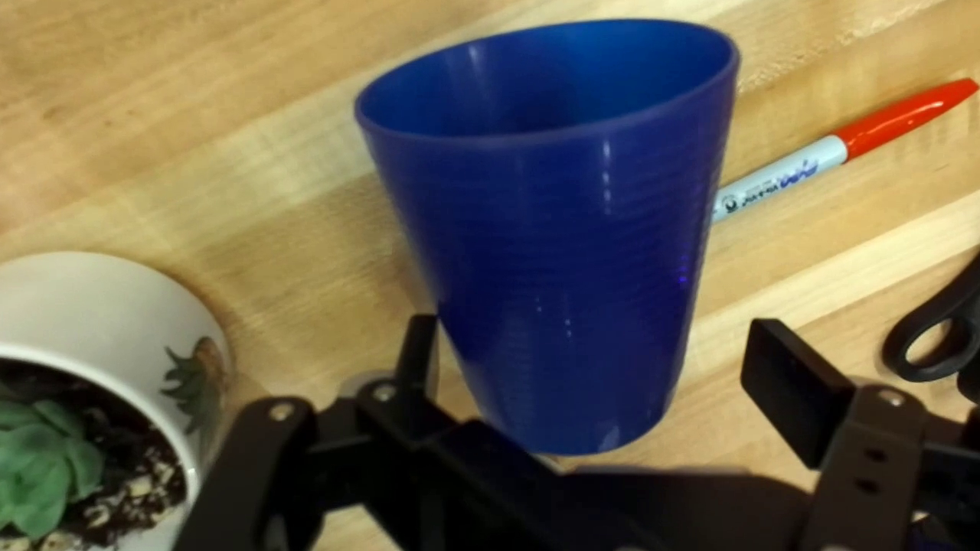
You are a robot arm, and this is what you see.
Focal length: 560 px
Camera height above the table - 6.8 inches.
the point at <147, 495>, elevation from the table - 1.7 inches.
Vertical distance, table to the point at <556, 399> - 2.7 inches.
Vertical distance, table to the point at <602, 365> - 2.9 inches.
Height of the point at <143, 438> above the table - 1.6 inches.
